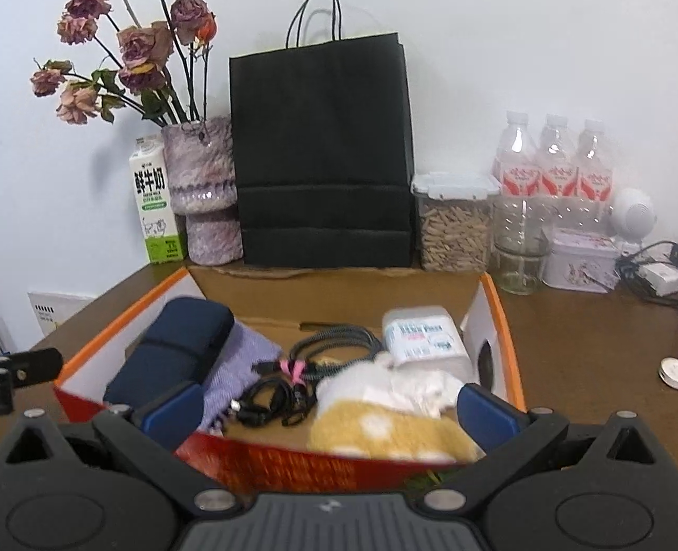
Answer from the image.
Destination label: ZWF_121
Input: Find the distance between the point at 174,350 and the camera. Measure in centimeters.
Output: approximately 28.9 centimetres
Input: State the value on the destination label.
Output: The destination label is ZWF_121.
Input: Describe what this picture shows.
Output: A gripper is in front of an open box holding cables, cloths and a dark case, on a brown table with a vase of flowers, a black paper bag and bottles behind it.
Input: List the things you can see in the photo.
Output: cardboard box, dried flowers, vase, milk carton, black paper bag, plastic bottles, cables, dark blue case
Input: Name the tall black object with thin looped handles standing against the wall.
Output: It is a black paper bag.
